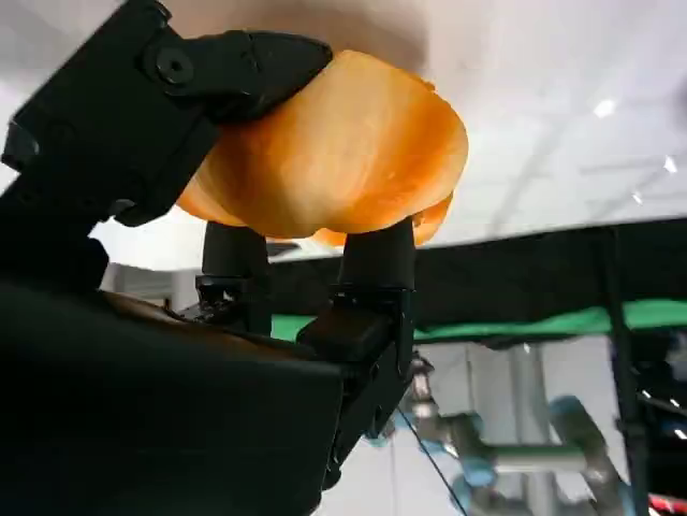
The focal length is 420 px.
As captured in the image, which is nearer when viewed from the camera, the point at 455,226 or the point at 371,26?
the point at 371,26

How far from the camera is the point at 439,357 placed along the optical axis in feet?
4.870

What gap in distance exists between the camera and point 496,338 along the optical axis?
3.184 feet

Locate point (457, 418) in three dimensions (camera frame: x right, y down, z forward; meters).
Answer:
(0.317, 0.436, 1.164)

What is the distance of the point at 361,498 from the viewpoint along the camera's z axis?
1.609 m

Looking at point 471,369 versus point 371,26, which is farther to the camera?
point 471,369

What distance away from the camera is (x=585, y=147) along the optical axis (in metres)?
0.236

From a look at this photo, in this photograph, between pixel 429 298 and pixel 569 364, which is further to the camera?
pixel 569 364

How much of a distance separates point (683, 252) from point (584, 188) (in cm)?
54.5

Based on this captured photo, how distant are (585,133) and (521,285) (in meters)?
0.611

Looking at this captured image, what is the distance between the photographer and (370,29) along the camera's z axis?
132 mm

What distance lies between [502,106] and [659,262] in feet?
2.300

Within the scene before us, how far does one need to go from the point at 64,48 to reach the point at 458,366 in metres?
1.499

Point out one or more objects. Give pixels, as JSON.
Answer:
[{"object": "bread", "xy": [332, 161]}]

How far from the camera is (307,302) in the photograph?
824 mm

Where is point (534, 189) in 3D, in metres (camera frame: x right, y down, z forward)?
(0.139, -0.053, 0.307)

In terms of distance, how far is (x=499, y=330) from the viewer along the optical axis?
79.9 centimetres

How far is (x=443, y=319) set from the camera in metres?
0.795
